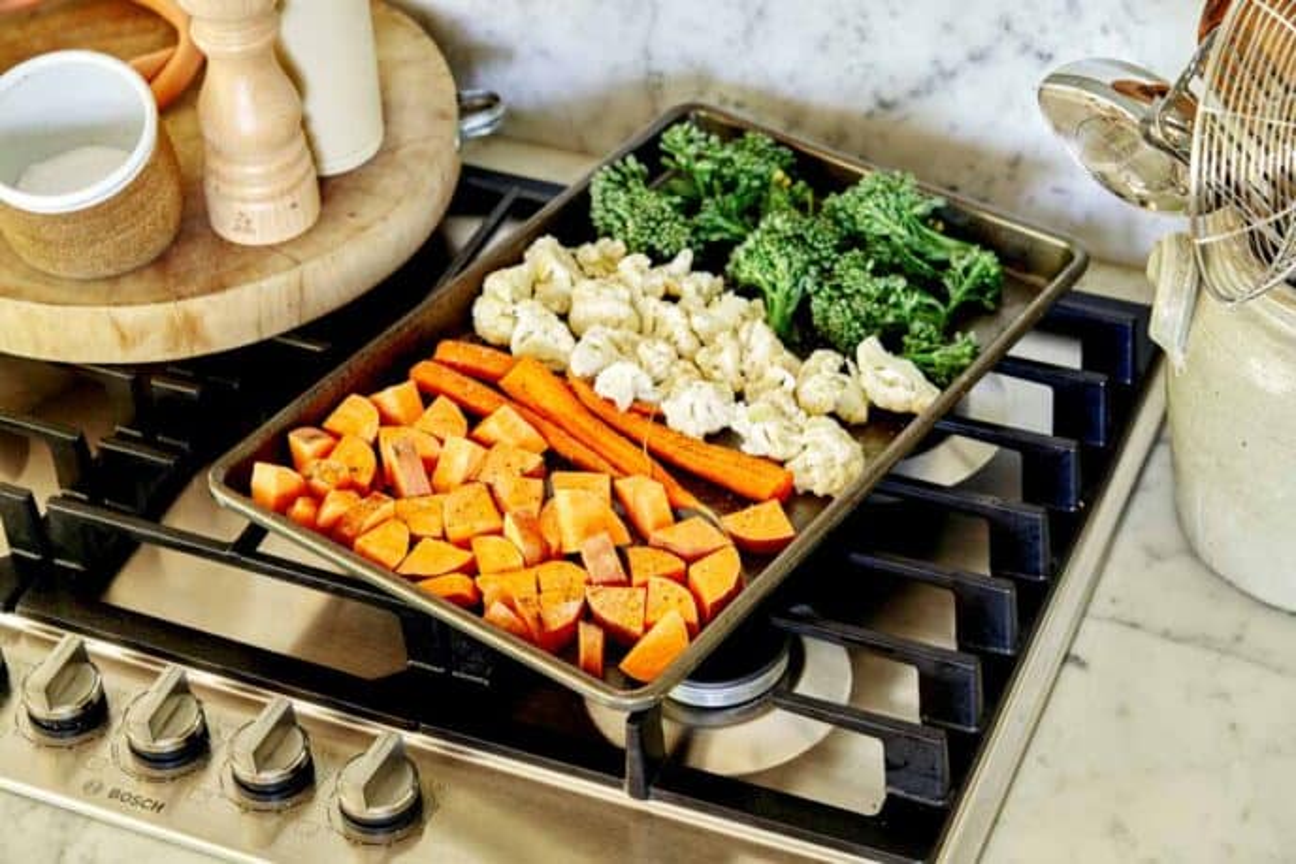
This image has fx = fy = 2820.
> Tell me if the stove knob at pixel x=64, y=693 would slide into a 7 cm opening without touching the sides. (Y/N)
Y.
> Tell me if the orange sweet potato at pixel x=714, y=580 would slide into a 6 cm opening without touching the sides. (Y/N)
Y.
> Tell me if the carrot stick at pixel x=694, y=450 would slide into a 0.8 cm opening without touching the sides. (Y/N)
N.
> The cauliflower floret at pixel x=893, y=379 length in cm? Digits only.
5
> Give the true size of the orange sweet potato at pixel x=714, y=580 along its longest axis. Report lengths in cm. Digits only.
4
